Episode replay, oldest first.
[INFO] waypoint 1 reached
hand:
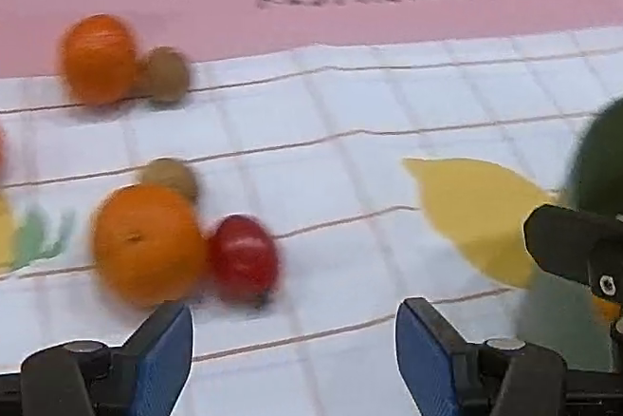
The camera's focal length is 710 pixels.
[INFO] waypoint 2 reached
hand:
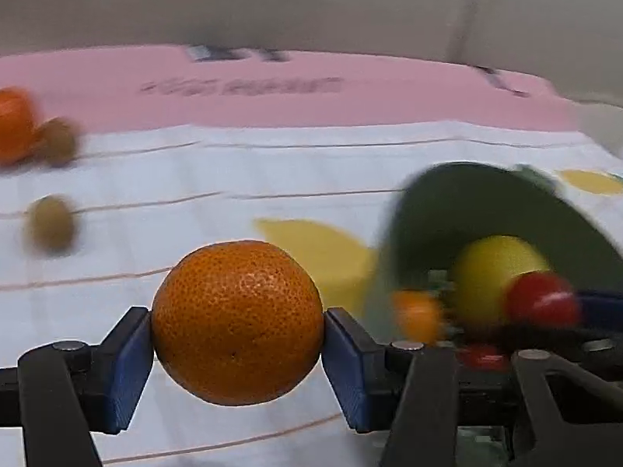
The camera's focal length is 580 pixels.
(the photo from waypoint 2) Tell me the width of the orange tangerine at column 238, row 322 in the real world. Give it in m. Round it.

0.04 metres

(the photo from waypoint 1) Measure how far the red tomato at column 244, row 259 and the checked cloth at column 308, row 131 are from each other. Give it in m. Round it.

0.10 metres

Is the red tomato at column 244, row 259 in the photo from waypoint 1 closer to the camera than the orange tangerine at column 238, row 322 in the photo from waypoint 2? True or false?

false

